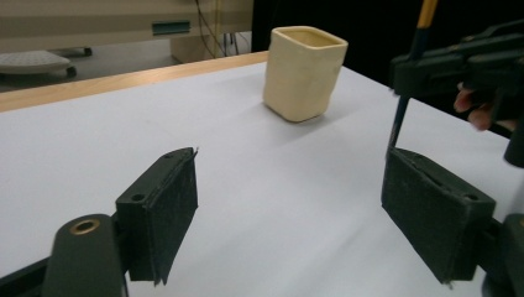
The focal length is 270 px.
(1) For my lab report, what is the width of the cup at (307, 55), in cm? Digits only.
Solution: 9.4
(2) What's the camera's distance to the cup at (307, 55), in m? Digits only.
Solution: 0.315
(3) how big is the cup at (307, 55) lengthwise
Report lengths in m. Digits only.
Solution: 0.141
